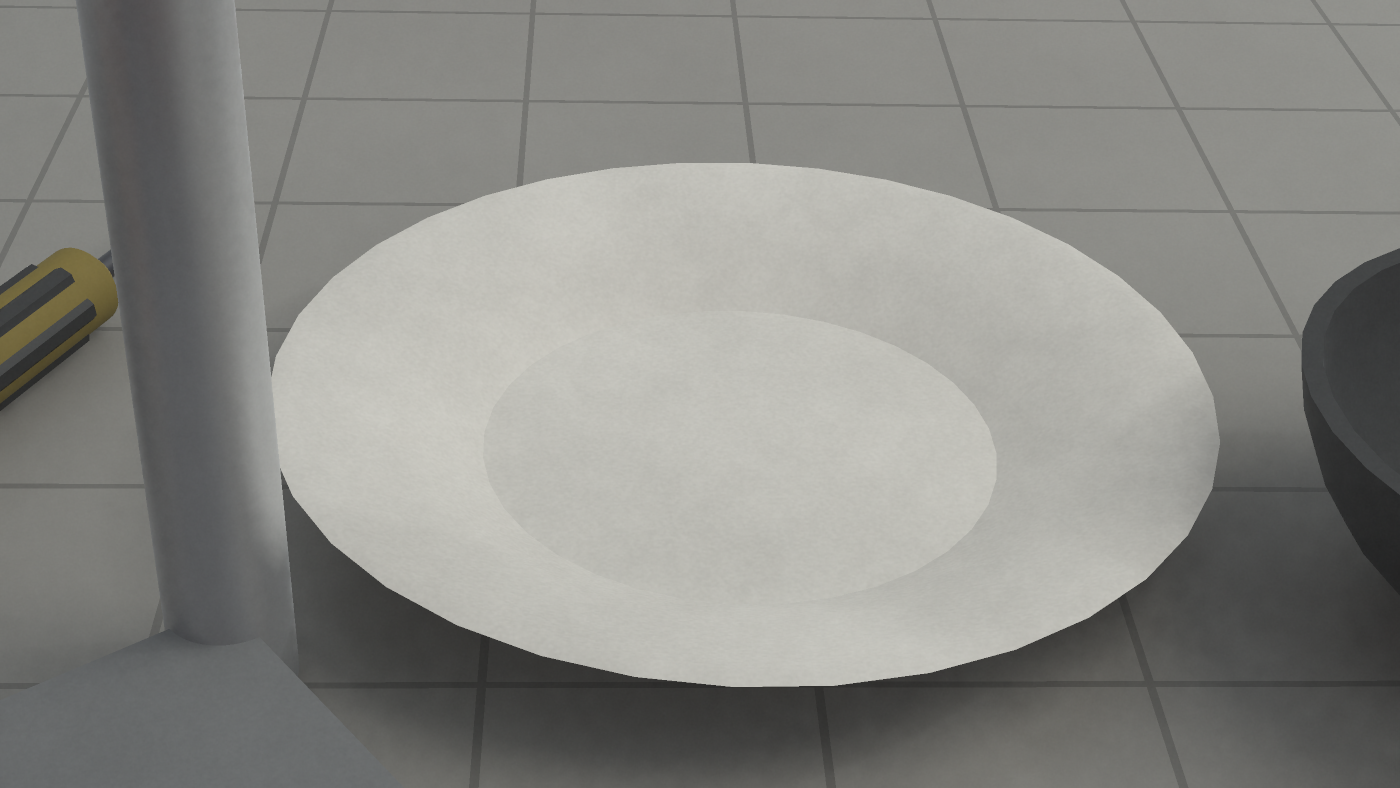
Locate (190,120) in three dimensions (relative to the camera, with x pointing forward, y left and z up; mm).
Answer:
(232, 56, 30)

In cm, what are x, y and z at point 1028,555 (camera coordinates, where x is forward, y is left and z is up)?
(29.3, -4.6, -2.2)

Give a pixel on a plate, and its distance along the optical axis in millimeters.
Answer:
(743,424), 331 millimeters

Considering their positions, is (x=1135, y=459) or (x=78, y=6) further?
(x=1135, y=459)

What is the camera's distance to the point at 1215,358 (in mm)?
360

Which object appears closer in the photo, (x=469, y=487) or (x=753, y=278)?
(x=469, y=487)

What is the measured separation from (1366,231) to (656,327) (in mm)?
142

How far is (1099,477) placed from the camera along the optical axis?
0.309 metres

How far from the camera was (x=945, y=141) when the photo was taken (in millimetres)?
426

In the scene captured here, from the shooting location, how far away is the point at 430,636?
292 millimetres

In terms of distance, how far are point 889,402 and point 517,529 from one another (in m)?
0.068

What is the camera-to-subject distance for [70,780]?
25.0cm

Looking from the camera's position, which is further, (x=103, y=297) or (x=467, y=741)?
(x=103, y=297)

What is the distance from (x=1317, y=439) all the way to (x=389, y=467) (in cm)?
13.0

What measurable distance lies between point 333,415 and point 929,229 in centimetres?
11.3

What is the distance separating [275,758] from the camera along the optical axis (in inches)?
10.01

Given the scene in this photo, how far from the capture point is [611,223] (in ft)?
1.203

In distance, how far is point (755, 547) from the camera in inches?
12.00
